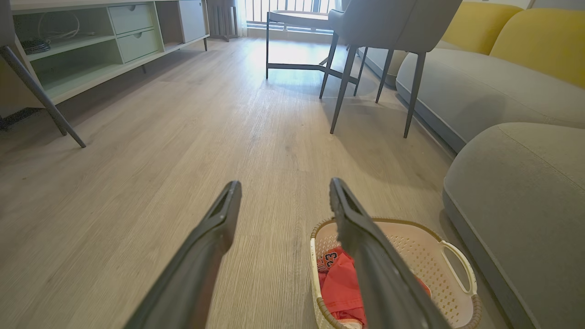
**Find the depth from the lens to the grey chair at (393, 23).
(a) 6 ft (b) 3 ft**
b

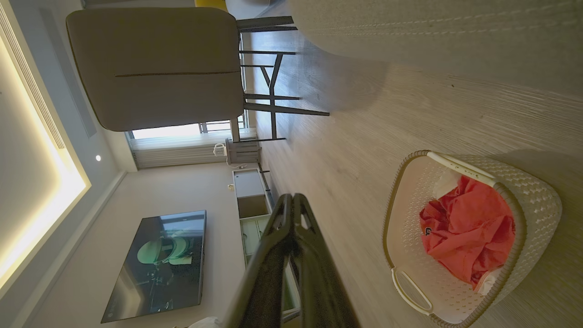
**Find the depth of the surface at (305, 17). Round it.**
1 ft

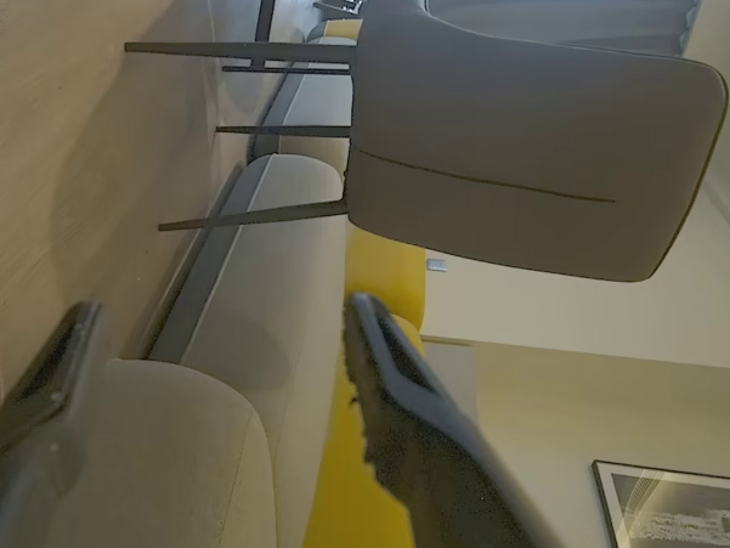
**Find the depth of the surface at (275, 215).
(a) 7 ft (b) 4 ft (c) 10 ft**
b

